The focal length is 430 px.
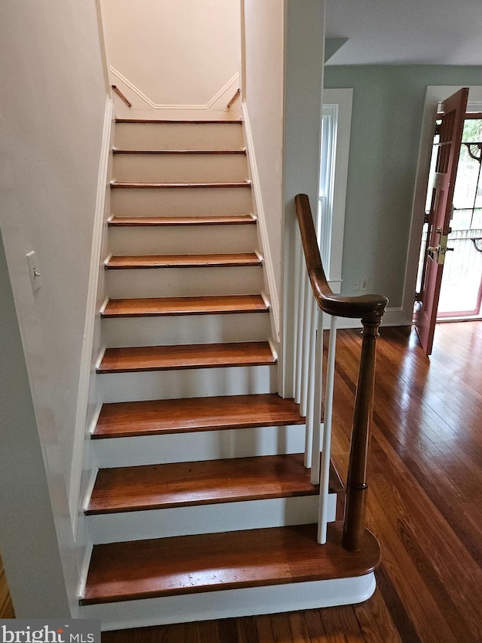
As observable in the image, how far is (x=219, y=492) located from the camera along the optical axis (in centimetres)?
163

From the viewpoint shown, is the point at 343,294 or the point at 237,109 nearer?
the point at 237,109

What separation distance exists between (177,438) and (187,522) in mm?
315

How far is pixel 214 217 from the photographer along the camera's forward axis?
2534mm

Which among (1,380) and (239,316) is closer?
(1,380)

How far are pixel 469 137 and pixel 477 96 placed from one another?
1.55 feet

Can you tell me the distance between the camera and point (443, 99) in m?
3.59

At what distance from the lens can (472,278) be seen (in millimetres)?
4596

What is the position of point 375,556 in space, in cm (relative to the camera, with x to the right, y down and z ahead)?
(49, 85, 154)

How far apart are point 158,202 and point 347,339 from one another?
216 cm

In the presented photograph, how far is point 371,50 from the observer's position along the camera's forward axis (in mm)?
3087

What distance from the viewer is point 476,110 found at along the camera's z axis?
12.4 feet

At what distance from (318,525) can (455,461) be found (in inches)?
42.5

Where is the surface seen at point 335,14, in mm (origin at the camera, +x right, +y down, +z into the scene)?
(524, -1694, 2388)

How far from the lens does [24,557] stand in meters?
1.20

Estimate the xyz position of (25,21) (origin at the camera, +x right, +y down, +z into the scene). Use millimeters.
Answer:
(-627, -874, 1259)

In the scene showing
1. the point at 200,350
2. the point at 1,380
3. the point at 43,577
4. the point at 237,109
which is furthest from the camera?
the point at 237,109

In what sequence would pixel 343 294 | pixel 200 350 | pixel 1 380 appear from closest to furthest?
pixel 1 380, pixel 200 350, pixel 343 294

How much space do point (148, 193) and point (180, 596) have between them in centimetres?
202

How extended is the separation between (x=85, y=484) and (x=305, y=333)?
1.00 metres

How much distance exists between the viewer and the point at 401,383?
3092 millimetres

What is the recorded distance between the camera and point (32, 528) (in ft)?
3.87

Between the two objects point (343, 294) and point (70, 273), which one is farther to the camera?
point (343, 294)
